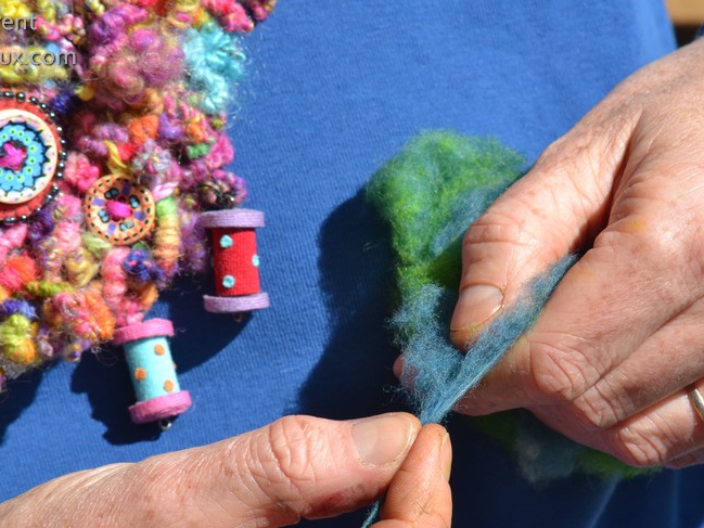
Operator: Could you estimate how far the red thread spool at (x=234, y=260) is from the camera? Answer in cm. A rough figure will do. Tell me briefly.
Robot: 29 cm, roughly.
